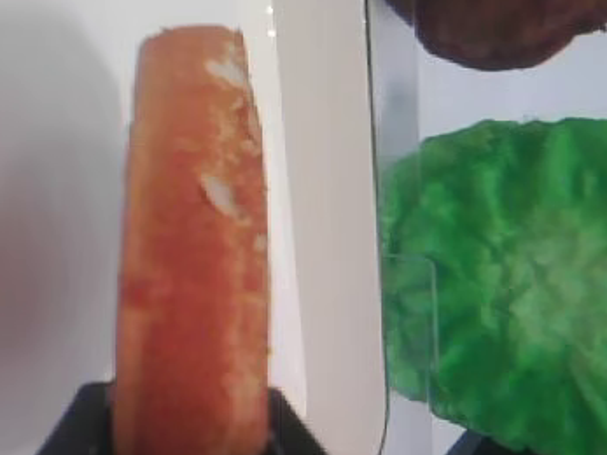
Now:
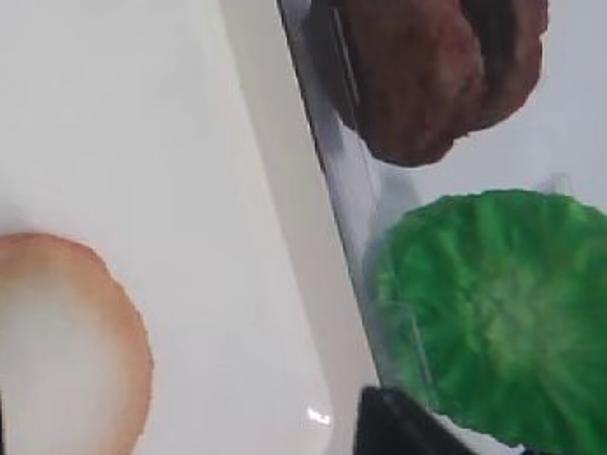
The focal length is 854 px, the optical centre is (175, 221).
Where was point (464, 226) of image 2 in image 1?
[517, 164]
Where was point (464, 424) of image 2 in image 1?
[444, 414]
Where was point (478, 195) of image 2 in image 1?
[552, 123]
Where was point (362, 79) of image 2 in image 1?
out of view
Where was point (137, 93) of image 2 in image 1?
out of view
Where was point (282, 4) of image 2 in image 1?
out of view
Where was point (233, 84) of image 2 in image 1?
out of view
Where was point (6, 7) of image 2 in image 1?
out of view
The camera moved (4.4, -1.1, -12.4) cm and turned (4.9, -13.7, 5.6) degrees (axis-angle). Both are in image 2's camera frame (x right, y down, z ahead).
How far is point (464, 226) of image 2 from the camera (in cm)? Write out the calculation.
Same point in image 1: (517, 164)
Lens distortion: small
With the camera's turn undone = (517, 164) rotated by (-4.9, 13.7, -5.6) degrees = (777, 186)
Parallax in x = 777 - 464 = 313 px
Pixels from centre = 777 - 175 = 602 px
Depth = (focal length * move right - pixels from centre * move ahead) / parallax = (854 * 4.4 - 602 * (-12.4)) / 313 = (3757.6 - (-7464.8)) / 313 = 11222.4 / 313 = 35.9 cm
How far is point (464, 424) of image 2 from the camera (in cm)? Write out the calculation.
Same point in image 1: (444, 414)
Lens distortion: small
With the camera's turn undone = (444, 414) rotated by (-4.9, 13.7, -5.6) degrees = (727, 479)
Parallax in x = 727 - 464 = 263 px
Pixels from centre = 727 - 175 = 552 px
Depth = (focal length * move right - pixels from centre * move ahead) / parallax = (854 * 4.4 - 552 * (-12.4)) / 263 = (3757.6 - (-6844.8)) / 263 = 10602.4 / 263 = 40.3 cm
